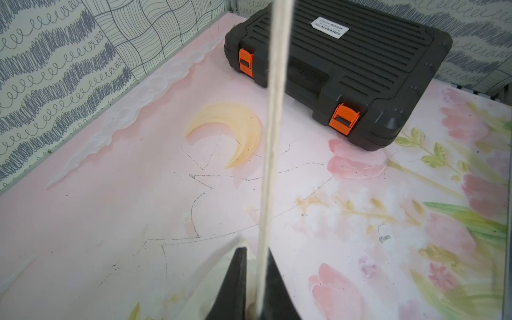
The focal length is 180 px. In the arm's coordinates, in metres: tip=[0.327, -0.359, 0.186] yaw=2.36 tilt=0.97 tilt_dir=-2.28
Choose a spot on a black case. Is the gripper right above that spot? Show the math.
Black case: pixel (370, 70)
Going straight down, the gripper lands at: (265, 259)
Gap right in the image ≈ 0.188 m
Gap up in the image ≈ 0.260 m
Image right, in the arm's axes = (cos(yaw), sin(yaw)) = (cos(2.36), sin(2.36)) = (-0.710, 0.704)
Image up, in the arm's axes = (-sin(yaw), cos(yaw)) = (-0.704, -0.710)
Move = gap right * image right + gap up * image up = 0.188 * (-0.710, 0.704) + 0.260 * (-0.704, -0.710) = (-0.317, -0.052) m
New position = tip + move = (0.327, -0.359) + (-0.317, -0.052) = (0.010, -0.411) m
Length of the move = sqrt((-0.317)^2 + (-0.052)^2) = 0.321 m
Lined up (within 0.02 m)? 0.321 >= 0.02, so no
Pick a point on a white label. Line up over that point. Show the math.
White label: pixel (333, 29)
Going straight down, the gripper lands at: (265, 259)
Gap right in the image ≈ 0.153 m
Gap up in the image ≈ 0.380 m
Image right, in the arm's axes = (cos(yaw), sin(yaw)) = (cos(2.36), sin(2.36)) = (-0.710, 0.704)
Image up, in the arm's axes = (-sin(yaw), cos(yaw)) = (-0.704, -0.710)
Move = gap right * image right + gap up * image up = 0.153 * (-0.710, 0.704) + 0.380 * (-0.704, -0.710) = (-0.376, -0.162) m
New position = tip + move = (0.327, -0.359) + (-0.376, -0.162) = (-0.049, -0.521) m
Length of the move = sqrt((-0.376)^2 + (-0.162)^2) = 0.409 m
Already lined up (within 0.02 m)? 0.409 >= 0.02, so no
